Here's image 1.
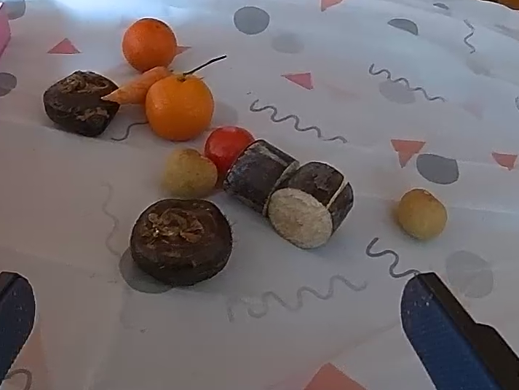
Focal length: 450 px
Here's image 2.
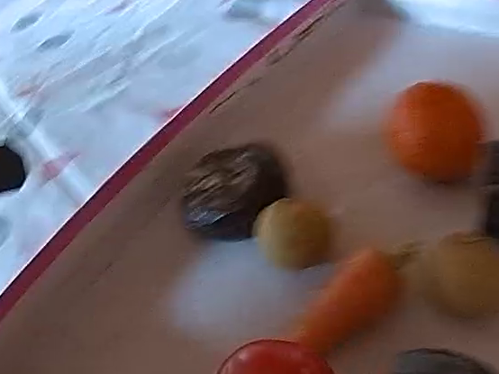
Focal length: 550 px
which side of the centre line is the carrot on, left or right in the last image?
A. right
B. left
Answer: A
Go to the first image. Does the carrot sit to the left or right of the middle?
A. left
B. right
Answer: A
